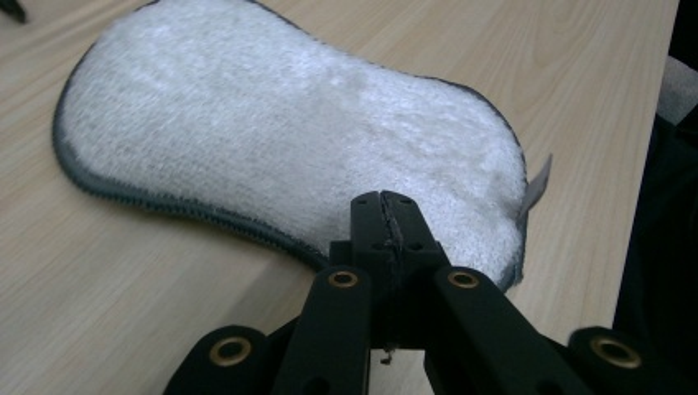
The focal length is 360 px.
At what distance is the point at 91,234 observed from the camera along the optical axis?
0.111 metres

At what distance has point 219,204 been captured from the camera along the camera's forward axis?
11.6 cm

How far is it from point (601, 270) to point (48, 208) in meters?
0.204

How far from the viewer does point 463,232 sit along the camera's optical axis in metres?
0.113

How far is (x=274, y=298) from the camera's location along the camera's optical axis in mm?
115

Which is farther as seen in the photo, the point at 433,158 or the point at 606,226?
the point at 606,226

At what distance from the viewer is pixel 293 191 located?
0.122m

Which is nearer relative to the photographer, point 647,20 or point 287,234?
point 287,234

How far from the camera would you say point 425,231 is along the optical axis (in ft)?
0.284

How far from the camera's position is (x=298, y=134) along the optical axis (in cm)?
13.1

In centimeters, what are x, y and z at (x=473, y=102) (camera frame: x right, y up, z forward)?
(5.4, 4.1, 15.5)

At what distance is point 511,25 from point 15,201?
0.804 feet

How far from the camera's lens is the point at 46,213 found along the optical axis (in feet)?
0.364

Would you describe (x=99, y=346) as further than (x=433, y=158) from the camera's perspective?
No

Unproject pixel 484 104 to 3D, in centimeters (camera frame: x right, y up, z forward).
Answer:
(6.0, 4.1, 15.8)

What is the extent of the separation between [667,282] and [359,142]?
247mm

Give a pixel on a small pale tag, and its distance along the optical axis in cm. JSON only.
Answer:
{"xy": [537, 183], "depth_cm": 15.4}

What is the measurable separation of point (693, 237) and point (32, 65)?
380 mm
